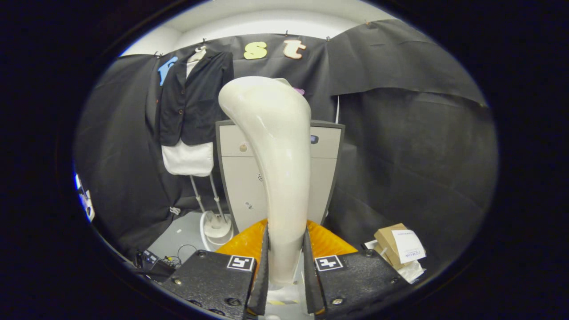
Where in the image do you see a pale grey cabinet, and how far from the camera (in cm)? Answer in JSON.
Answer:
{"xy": [326, 155], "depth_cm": 61.4}

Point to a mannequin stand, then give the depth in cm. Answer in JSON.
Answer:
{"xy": [216, 224], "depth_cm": 101.9}

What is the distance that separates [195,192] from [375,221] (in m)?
1.23

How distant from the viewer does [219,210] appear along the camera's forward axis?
968mm

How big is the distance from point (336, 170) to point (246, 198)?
45.8cm

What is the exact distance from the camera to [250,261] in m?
0.06

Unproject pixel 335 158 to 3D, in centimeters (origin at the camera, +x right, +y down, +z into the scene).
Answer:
(21.2, -3.6, 62.8)

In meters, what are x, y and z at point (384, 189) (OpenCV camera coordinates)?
(0.562, 0.158, 0.707)

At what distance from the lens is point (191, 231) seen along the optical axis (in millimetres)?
1086

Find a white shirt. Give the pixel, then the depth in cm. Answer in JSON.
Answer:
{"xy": [187, 158], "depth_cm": 58.9}

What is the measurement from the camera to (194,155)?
596 mm

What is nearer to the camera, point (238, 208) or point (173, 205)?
point (238, 208)

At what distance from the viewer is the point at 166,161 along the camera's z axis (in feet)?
1.90

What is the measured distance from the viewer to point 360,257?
60 mm

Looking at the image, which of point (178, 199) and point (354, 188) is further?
point (178, 199)

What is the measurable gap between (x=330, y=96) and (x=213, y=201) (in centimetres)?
149.4

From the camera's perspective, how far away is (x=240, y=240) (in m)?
0.09

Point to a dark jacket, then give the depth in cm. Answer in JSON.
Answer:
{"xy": [193, 100], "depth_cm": 51.8}

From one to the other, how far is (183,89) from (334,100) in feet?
3.49

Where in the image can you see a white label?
(400, 246)

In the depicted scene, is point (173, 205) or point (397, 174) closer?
point (397, 174)

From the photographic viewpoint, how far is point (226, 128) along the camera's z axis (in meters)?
0.53
